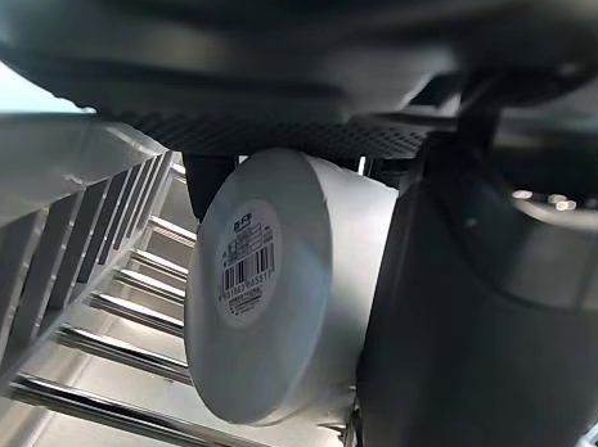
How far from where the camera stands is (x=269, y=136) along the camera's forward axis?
90 millimetres

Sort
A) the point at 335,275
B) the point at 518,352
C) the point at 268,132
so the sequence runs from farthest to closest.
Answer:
the point at 268,132 → the point at 335,275 → the point at 518,352

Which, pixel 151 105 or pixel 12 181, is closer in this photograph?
pixel 151 105

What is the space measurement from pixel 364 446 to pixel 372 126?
0.06 metres

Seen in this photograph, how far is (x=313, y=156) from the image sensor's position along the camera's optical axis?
90 millimetres

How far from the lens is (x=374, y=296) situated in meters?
0.06

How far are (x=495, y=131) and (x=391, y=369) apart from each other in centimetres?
3.6

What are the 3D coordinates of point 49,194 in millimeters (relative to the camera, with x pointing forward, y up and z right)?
(100, 7, -63)

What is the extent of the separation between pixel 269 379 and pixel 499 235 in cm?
5.1

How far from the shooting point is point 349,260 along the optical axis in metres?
0.07

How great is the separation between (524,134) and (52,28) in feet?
0.19

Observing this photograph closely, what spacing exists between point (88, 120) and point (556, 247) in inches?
4.32

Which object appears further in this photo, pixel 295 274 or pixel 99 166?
pixel 99 166

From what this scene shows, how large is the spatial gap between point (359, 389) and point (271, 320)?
0.072ft

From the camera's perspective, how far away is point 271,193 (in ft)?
0.28

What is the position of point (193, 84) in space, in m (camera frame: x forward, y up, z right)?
(0.053, 0.018, -0.014)

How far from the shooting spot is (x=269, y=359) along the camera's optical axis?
2.96 inches

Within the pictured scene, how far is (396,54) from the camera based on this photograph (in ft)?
0.15

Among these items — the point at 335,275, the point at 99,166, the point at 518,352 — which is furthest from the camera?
the point at 99,166

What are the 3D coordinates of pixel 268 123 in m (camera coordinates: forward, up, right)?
(0.082, 0.020, -0.006)

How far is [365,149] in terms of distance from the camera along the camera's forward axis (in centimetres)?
9.3

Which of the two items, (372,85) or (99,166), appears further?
(99,166)

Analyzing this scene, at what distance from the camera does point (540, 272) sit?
0.04 meters
